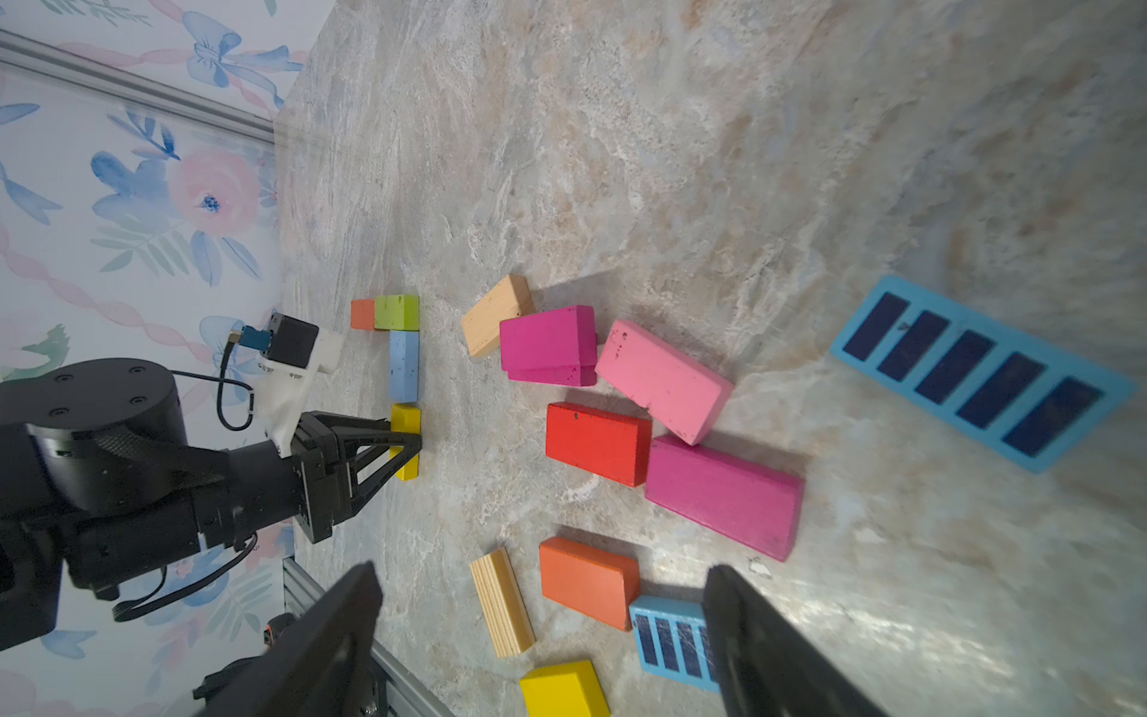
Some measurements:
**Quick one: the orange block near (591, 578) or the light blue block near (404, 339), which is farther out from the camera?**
light blue block

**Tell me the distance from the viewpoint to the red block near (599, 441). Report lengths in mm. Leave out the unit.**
212

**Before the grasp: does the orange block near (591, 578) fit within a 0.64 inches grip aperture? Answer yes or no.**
No

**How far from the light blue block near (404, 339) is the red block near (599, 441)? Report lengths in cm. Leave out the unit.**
22

